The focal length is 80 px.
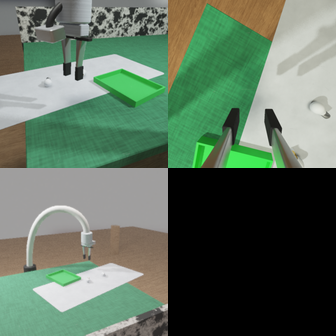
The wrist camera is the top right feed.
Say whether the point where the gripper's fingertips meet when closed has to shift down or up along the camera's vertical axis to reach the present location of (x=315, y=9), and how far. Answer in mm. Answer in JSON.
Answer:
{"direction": "up", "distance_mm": 187}

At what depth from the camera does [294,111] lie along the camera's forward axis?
187 mm

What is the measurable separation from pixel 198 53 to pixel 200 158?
26.2 cm

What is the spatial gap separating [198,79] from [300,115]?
25.2 cm

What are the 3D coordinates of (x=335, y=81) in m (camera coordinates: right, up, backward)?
(0.183, 0.005, -0.176)

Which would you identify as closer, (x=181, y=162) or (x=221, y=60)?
(x=221, y=60)

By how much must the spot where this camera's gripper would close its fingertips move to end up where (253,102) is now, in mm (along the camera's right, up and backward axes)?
(3, -4, -86)

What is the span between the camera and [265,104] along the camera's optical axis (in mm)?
187

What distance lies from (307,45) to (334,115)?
0.169m

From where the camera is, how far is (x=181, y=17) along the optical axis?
745 mm

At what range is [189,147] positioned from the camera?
0.686 feet

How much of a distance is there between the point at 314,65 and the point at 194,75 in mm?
267

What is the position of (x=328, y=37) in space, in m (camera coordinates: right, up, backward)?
(0.157, 0.095, -0.165)

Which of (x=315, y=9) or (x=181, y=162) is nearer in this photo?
(x=315, y=9)

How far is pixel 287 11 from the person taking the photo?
161mm

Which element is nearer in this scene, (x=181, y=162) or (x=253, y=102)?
(x=253, y=102)

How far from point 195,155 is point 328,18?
415mm

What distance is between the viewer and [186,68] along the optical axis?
0.183 m

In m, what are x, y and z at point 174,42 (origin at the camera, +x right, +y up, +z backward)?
(-0.751, 0.402, -0.776)

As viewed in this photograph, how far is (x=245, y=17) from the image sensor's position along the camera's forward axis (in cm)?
72.9

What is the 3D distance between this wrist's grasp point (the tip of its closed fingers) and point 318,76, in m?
0.172

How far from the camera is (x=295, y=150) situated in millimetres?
200

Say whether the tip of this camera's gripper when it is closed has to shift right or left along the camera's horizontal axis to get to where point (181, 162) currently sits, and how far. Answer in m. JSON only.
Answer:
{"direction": "left", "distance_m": 0.190}

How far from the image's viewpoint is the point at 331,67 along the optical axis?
17.2 cm

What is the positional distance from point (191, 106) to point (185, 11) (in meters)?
1.018
